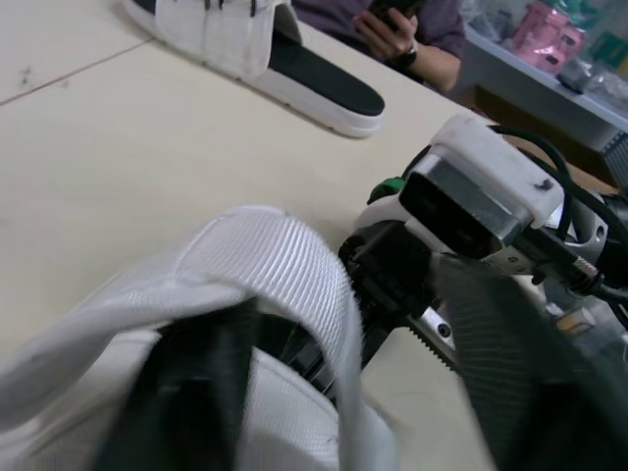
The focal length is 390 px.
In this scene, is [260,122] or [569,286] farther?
[260,122]

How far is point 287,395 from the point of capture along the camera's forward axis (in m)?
0.123

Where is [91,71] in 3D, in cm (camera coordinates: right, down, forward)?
(-16.6, -12.3, 28.3)

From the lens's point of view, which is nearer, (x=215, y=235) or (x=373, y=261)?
(x=215, y=235)

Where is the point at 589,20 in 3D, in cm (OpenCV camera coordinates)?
(81.3, -64.4, 113.4)

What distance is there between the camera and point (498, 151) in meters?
0.130

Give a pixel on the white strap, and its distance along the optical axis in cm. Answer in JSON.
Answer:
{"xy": [285, 265], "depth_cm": 7.3}

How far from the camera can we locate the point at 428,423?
0.659 ft

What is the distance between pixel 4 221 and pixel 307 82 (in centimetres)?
25.9

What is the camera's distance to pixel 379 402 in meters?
0.198

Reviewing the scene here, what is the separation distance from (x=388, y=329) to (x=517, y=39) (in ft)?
4.591

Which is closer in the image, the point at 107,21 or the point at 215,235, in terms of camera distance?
the point at 215,235

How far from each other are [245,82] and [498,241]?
30.0 centimetres

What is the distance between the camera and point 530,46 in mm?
1199

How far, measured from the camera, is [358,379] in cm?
8.6

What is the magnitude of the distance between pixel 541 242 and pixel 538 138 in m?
0.109

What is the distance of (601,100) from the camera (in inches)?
47.70

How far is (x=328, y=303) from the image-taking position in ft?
0.250
